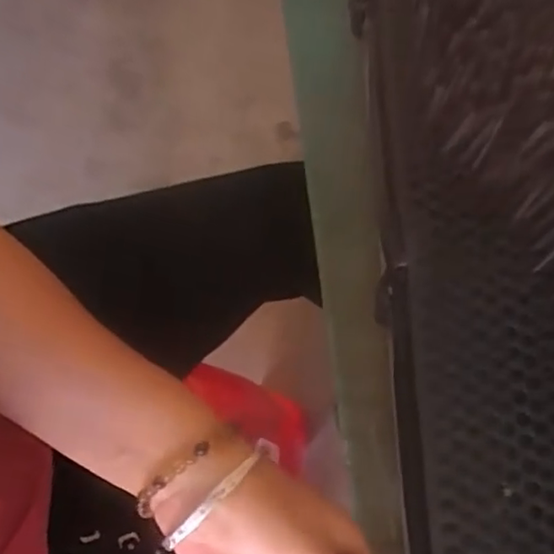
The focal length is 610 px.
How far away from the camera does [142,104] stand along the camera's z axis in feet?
4.121

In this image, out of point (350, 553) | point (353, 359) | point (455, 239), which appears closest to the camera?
point (350, 553)

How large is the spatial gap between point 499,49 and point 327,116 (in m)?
0.155

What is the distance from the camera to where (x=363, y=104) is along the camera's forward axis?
450mm

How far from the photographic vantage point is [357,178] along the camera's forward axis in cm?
43.0

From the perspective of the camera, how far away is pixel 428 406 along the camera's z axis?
0.989 feet

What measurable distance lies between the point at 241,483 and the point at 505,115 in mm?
239

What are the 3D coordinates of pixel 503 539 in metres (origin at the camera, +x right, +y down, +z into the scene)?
(0.113, 0.130, 0.275)

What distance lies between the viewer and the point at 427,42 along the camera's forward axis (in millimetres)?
371

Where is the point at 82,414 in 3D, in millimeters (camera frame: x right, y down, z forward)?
(-86, 63, 274)

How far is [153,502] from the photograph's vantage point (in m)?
0.263

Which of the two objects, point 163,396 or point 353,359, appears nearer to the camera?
point 163,396

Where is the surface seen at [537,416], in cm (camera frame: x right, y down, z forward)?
(13.6, 7.3, 29.7)

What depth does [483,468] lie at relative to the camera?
0.287 meters

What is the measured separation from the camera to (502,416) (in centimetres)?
29.8

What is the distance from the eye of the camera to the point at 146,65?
1292 mm

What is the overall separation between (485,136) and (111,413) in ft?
0.800

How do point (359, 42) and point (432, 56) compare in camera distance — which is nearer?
point (432, 56)

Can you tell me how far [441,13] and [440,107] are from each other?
0.178 feet

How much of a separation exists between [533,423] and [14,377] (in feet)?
0.836

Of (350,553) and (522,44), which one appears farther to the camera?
(522,44)

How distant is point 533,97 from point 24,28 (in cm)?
129.8

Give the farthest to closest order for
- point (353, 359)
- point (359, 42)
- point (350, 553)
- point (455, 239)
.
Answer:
point (359, 42) → point (353, 359) → point (455, 239) → point (350, 553)
